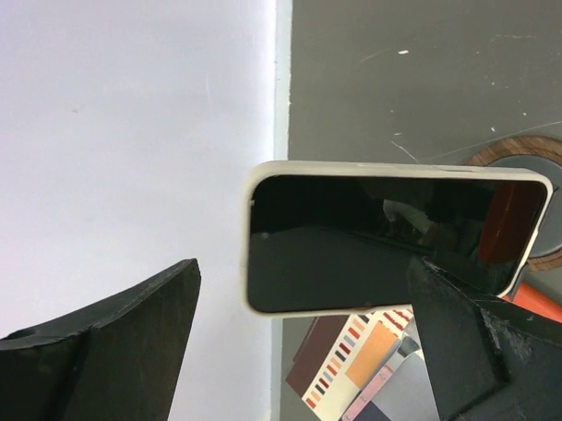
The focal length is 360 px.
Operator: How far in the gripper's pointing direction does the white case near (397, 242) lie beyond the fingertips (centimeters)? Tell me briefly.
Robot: 1.9cm along the approach axis.
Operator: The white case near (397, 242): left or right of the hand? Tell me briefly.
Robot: Right, judging by the image.
